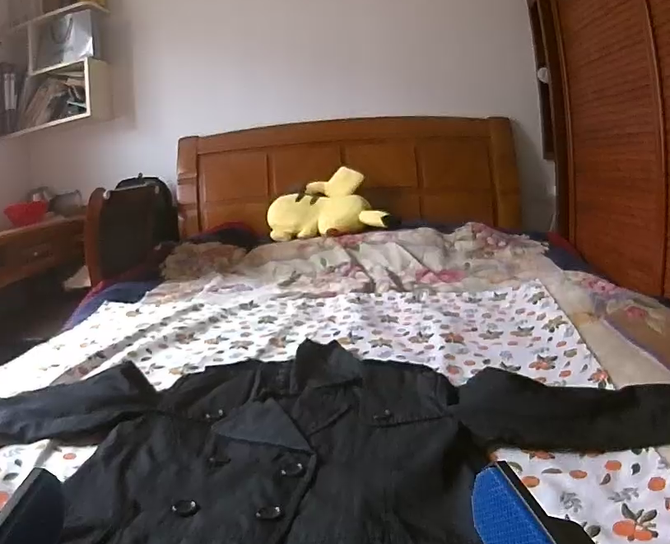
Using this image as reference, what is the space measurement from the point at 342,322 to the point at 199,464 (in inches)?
23.37

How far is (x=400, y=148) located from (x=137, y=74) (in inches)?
51.38

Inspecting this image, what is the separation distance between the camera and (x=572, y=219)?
175.6 centimetres

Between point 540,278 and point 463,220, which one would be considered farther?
point 463,220

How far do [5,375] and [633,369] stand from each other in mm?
1165

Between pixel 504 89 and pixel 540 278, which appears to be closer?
pixel 540 278

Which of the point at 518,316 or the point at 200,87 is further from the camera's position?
the point at 200,87

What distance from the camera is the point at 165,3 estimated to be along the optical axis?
7.048 ft

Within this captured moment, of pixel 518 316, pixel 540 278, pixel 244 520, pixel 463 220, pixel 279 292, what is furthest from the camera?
pixel 463 220

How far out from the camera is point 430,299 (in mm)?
1242

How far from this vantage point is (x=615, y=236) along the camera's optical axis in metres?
1.386

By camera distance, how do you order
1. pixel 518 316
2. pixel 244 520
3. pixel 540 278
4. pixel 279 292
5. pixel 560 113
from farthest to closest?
pixel 560 113, pixel 279 292, pixel 540 278, pixel 518 316, pixel 244 520

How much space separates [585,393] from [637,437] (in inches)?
3.76

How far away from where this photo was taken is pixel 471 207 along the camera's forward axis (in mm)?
2111

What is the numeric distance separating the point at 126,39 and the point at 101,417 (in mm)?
2190

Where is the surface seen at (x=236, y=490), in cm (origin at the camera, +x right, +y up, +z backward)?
(-10.1, -23.0, -49.2)

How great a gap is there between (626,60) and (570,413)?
110.9 centimetres

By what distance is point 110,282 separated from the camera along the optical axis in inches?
60.29

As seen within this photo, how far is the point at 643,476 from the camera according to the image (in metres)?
0.448

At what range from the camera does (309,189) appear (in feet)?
6.800

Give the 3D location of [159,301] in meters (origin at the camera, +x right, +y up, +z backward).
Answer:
(-0.518, -0.083, -1.436)

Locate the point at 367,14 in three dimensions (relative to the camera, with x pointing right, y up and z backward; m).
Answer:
(0.178, 1.188, -2.123)

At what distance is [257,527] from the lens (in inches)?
16.51
